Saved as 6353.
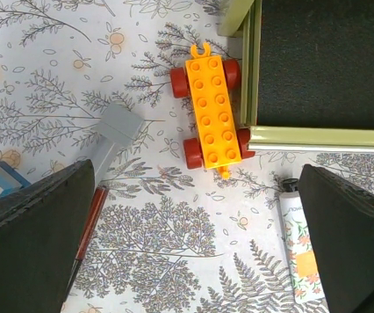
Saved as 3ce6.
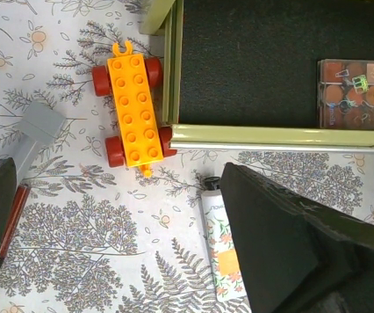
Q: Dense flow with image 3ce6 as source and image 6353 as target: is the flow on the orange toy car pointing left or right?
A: Right.
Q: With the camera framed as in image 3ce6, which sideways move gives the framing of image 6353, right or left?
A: Left.
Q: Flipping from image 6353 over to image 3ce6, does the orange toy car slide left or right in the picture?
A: Left.
